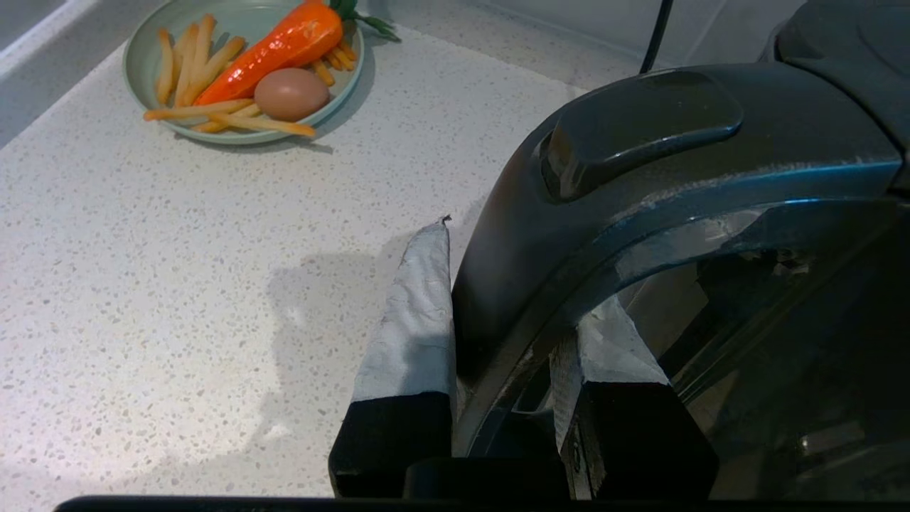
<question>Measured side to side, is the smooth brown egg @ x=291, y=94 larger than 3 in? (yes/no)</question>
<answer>no</answer>
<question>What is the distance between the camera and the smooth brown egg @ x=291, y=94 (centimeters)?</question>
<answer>About 37 cm from the camera.</answer>
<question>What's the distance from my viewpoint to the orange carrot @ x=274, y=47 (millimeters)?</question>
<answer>I'd say 391 mm.</answer>
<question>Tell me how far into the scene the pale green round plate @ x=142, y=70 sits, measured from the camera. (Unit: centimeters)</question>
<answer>Maybe 40 cm.</answer>
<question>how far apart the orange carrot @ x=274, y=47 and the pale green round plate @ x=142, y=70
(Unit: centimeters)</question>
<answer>That's roughly 12 cm.</answer>
